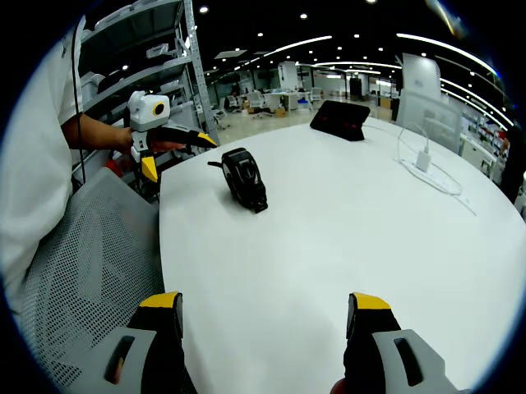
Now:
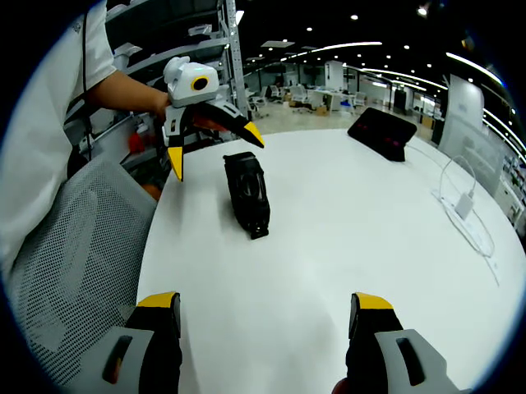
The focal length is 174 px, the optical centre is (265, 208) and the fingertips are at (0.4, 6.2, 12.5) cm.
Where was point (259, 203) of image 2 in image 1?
[255, 184]
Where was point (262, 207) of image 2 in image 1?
[258, 187]
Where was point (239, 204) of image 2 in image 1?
[241, 187]
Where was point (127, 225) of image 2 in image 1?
[135, 234]
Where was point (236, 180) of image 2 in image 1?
[235, 167]
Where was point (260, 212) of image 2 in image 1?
[258, 191]
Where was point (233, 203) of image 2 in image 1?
[233, 191]
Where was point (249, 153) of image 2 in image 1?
[241, 148]
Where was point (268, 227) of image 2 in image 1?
[266, 201]
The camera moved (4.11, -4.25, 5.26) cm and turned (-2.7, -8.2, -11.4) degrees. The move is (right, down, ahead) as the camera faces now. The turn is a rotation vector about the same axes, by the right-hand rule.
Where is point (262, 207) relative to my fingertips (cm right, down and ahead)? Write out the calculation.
Match in image 1: (258, 187)
Lens distortion: small
With the camera's turn undone = (258, 187) rotated by (2.7, 8.2, 11.4) degrees = (288, 180)
Disparity in y = 180 - 207 = -27 px
Pixels from centre = 180 - 208 = -28 px
Depth = (focal length * move down - pixels from centre * move ahead) / disparity = (174 * (-4.25) - (-28) * 5.26) / (-27) = (-739.5 - (-147.28)) / (-27) = -592.22 / (-27) = 21.9 cm
Right of the camera = (x - centre x) * depth / focal length = (262 - 265) * 21.9 / 174 = -0.4 cm
Down from the camera = (y - centre y) * depth / focal length = (207 - 208) * 21.9 / 174 = -0.1 cm
Offset = (right, down, depth) - fingertips = (-0.4, -0.1, 21.9) - (0.4, 6.2, 12.5) = (-0.8, -6.3, 9.4) cm
If I closed now, would that point be between the fingertips? no
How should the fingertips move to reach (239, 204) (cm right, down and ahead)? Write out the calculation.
Match in image 1: (241, 187)
Lens distortion: small
With the camera's turn undone = (241, 187) rotated by (2.7, 8.2, 11.4) degrees = (271, 177)
Disparity in x = 271 - 239 = 32 px
Pixels from centre = 271 - 265 = 6 px
Depth = (focal length * move right - pixels from centre * move ahead) / disparity = (174 * 4.11 - 6 * 5.26) / 32 = (715.14 - 31.56) / 32 = 683.58 / 32 = 21.4 cm
Right of the camera = (x - centre x) * depth / focal length = (239 - 265) * 21.4 / 174 = -3.2 cm
Down from the camera = (y - centre y) * depth / focal length = (204 - 208) * 21.4 / 174 = -0.5 cm
Offset = (right, down, depth) - fingertips = (-3.2, -0.5, 21.4) - (0.4, 6.2, 12.5) = (-3.6, -6.7, 8.9) cm
If I closed now, would that point be between the fingertips? no
